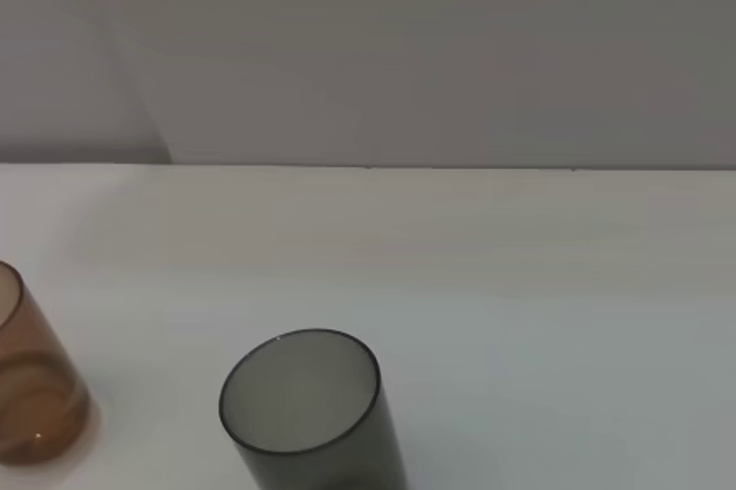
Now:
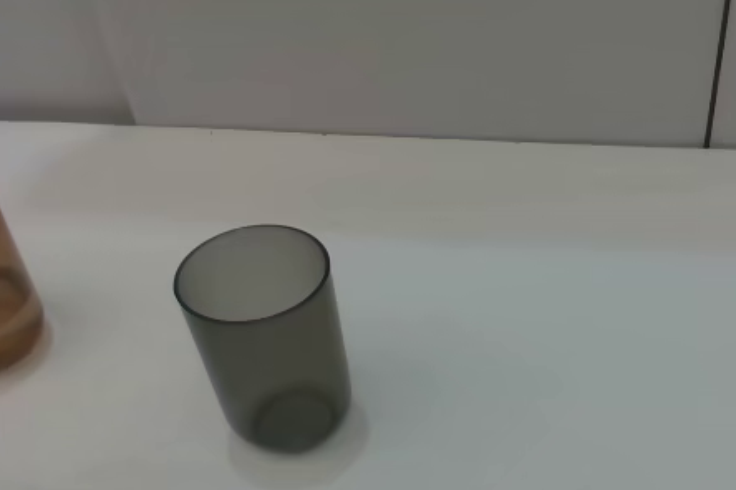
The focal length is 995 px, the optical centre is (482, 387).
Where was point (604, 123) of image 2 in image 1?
[665, 147]
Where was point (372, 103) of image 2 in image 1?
[415, 135]
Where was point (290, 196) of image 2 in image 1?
[335, 242]
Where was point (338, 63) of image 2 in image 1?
[378, 97]
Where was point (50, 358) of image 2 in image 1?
[99, 443]
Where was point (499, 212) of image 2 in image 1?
[555, 256]
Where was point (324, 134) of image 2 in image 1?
[366, 166]
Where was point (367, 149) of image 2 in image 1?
[412, 183]
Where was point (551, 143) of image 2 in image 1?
[607, 168]
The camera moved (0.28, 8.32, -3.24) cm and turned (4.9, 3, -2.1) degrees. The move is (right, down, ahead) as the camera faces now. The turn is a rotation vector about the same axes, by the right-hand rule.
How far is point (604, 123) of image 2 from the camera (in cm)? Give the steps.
In image 1: (665, 147)
Lens distortion: small
Corrected for the turn = (665, 147) rotated by (-4.9, -3, 2.1) degrees = (616, 243)
Disparity in y = 243 - 123 = 120 px
Pixels from centre = 243 - 387 = -144 px
Depth = (focal length * move down - pixels from centre * move ahead) / disparity = (995 * 8.32 - (-144) * (-3.24)) / 120 = (8278.4 - 466.56) / 120 = 7811.84 / 120 = 65.1 cm
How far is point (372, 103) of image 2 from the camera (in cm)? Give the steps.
In image 1: (415, 135)
Lens distortion: small
Corrected for the turn = (415, 135) rotated by (-4.9, -3, 2.1) degrees = (372, 220)
Disparity in y = 220 - 103 = 117 px
Pixels from centre = 220 - 387 = -167 px
Depth = (focal length * move down - pixels from centre * move ahead) / disparity = (995 * 8.32 - (-167) * (-3.24)) / 117 = (8278.4 - 541.08) / 117 = 7737.32 / 117 = 66.1 cm
